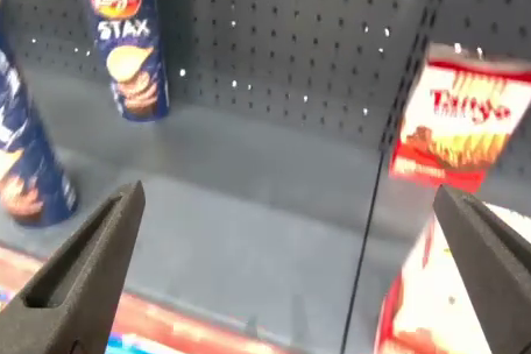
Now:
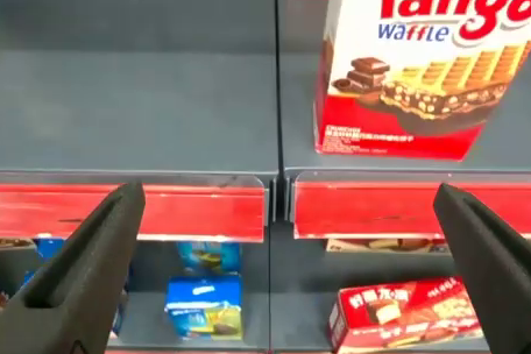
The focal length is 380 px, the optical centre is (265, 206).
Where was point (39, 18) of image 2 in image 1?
[188, 149]
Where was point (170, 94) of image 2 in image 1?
[269, 254]
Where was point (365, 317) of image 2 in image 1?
out of view
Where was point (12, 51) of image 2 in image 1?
[163, 178]
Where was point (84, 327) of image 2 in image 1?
on the gripper
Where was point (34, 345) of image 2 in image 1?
on the gripper
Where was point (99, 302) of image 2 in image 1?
on the gripper
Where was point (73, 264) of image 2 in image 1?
on the gripper
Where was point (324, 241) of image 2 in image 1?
out of view
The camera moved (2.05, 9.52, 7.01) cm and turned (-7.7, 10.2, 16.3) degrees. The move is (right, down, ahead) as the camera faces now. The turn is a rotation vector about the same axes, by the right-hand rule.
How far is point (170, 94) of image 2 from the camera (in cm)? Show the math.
Same point in image 1: (269, 254)
Lens distortion: small
With the camera's turn undone = (269, 254) rotated by (7.7, -10.2, -16.3) degrees = (208, 210)
Shift in y = 210 - 94 = 116 px
Pixels from centre = 210 - 206 = 4 px
Depth = (focal length * move down - pixels from centre * move ahead) / shift = (380 * 9.52 - 4 * 7.01) / 116 = (3617.6 - 28.04) / 116 = 3589.56 / 116 = 30.9 cm
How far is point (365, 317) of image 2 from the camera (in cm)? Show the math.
Same point in image 1: out of view, so can't triangulate
Depth by eye ≈ 50.6 cm
